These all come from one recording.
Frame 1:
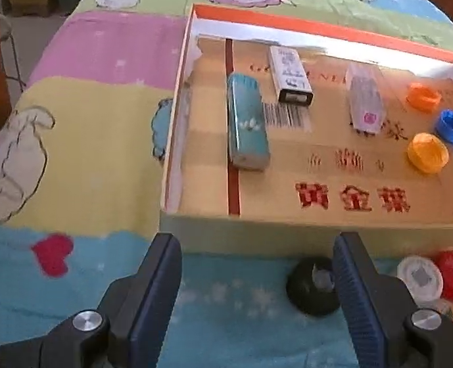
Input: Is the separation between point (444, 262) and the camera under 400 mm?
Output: yes
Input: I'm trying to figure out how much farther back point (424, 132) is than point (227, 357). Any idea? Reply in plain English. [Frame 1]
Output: Approximately 128 mm.
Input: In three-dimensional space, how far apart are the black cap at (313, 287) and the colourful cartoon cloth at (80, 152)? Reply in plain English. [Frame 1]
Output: Close to 152 mm.
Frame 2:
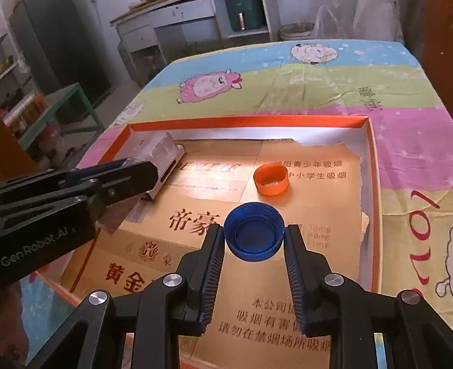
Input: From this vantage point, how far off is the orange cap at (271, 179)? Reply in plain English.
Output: Somewhere near 225 mm.
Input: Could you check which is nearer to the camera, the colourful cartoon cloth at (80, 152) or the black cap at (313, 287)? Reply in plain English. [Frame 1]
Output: The black cap is closest.
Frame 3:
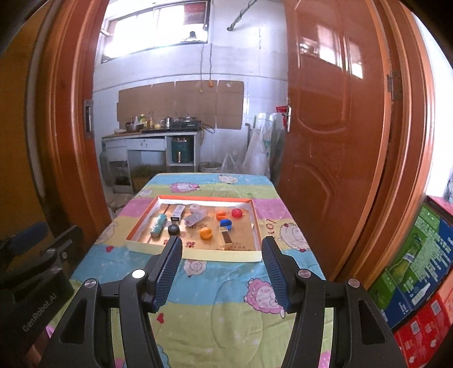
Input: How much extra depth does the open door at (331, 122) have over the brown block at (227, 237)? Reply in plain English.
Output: by 213 mm
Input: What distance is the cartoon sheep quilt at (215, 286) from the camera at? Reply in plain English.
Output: It's about 287 mm away.
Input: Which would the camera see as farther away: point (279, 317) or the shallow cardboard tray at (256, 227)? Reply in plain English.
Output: My answer is the shallow cardboard tray at (256, 227).
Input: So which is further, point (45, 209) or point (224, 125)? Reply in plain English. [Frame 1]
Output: Farther: point (224, 125)
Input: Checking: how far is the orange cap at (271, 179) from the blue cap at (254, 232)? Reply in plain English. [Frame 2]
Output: roughly 103 mm
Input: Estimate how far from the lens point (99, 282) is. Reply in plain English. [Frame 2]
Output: Depth: 213 mm.
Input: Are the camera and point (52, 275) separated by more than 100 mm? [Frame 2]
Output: yes
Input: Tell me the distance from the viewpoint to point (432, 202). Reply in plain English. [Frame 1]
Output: 246 mm from the camera.
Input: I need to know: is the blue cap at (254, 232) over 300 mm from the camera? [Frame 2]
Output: no
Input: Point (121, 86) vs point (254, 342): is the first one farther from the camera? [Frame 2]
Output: yes
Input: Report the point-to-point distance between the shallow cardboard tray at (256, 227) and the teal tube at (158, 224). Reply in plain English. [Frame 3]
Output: Best guess: 248 mm.
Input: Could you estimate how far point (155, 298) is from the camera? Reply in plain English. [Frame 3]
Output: I'd say 65 mm.
